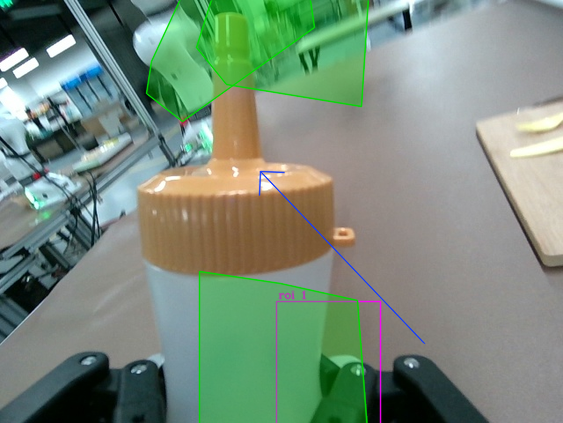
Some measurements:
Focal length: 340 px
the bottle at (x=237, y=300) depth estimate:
8.2 centimeters
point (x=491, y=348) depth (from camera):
28.9 centimeters
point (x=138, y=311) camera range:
54.7 centimeters
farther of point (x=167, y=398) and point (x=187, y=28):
Point (x=187, y=28)
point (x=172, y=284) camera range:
8.5 centimeters
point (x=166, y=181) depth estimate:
8.4 centimeters
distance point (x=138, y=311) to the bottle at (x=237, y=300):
53.4 centimeters
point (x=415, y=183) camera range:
53.4 centimeters
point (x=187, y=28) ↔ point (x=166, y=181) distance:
106.5 centimeters
